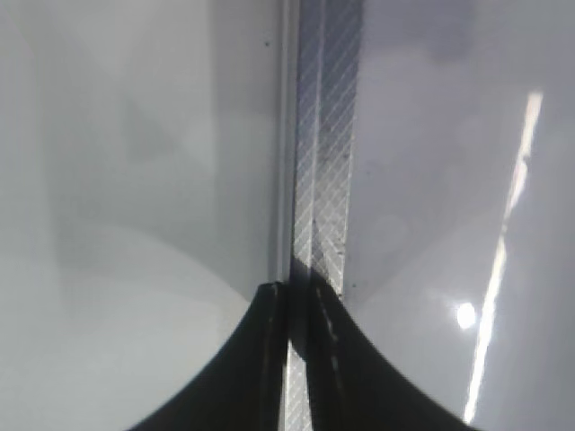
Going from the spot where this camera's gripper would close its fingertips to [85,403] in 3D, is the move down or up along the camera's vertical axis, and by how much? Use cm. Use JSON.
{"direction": "down", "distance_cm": 2.7}

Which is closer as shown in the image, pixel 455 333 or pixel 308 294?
pixel 308 294

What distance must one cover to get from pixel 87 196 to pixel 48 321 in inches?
1.43

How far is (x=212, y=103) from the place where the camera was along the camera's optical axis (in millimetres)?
110

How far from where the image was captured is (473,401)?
0.520ft

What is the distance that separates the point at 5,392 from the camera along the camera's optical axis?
0.121 meters

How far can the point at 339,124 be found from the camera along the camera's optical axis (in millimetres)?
106

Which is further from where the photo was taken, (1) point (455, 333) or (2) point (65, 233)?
(1) point (455, 333)

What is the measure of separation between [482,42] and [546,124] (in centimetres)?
3.3

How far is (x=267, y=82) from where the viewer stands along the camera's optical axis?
11.1 cm

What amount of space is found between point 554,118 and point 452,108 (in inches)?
1.37

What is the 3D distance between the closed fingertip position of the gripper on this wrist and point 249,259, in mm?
21

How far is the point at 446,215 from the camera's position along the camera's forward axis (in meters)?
0.124

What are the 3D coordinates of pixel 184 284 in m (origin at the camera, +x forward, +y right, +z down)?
(0.126, -0.029, 0.024)

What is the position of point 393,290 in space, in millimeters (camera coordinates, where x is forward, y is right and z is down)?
(128, 31, 26)

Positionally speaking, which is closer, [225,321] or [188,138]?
[188,138]

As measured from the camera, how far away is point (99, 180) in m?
0.109

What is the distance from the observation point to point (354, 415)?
0.063 metres

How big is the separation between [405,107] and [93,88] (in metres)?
0.076

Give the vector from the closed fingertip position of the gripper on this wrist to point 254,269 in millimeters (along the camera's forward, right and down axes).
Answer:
(10, -12, -11)

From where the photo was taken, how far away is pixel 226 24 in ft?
0.343

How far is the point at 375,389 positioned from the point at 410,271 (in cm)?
6.1

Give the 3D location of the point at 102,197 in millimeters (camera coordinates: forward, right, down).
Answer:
(111, -46, -1)

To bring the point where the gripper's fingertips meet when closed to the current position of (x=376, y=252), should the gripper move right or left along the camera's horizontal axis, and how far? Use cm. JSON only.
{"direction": "right", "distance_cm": 2.2}

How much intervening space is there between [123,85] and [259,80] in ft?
0.105
